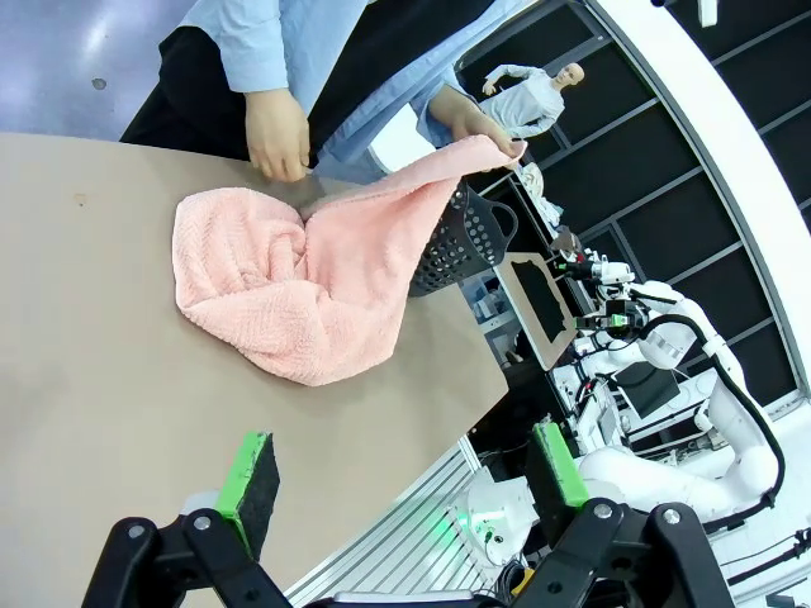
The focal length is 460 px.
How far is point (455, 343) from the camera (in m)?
1.04
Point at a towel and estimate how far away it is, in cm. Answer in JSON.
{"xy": [304, 284], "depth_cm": 56.8}
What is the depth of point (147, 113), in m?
0.63
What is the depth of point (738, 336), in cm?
403.0
